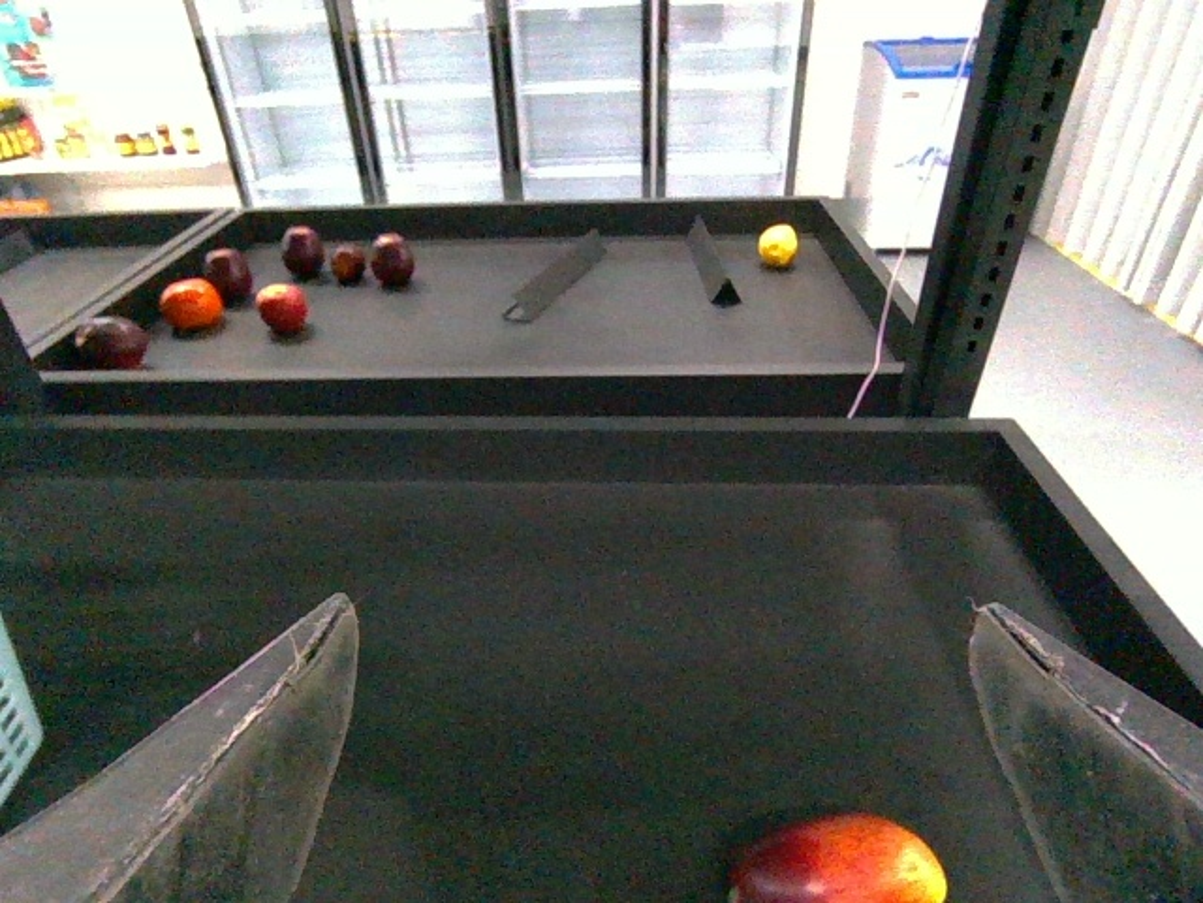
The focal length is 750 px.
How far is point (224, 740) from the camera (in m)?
0.071
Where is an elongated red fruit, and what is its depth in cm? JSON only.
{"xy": [841, 868], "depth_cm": 40.4}
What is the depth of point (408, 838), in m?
0.478
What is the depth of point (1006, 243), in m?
0.694
